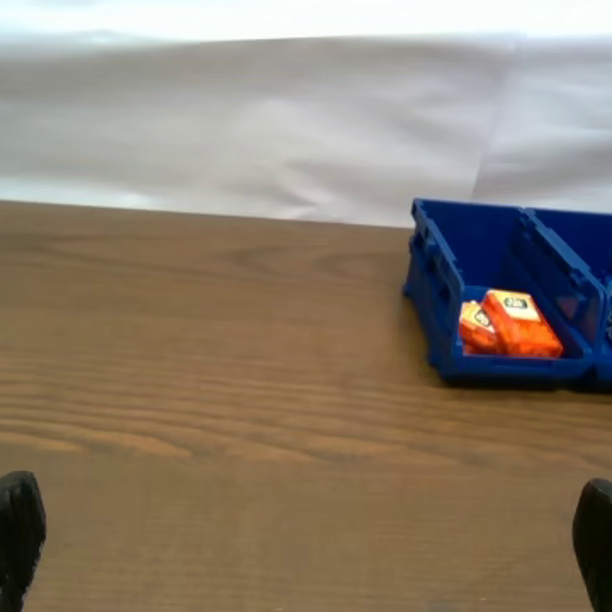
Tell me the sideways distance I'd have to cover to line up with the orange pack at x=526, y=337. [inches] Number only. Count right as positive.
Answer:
+5.5
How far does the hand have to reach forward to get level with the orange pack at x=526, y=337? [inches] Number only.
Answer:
10.6
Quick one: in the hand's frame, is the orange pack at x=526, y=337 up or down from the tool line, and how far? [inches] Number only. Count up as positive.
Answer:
-4.5
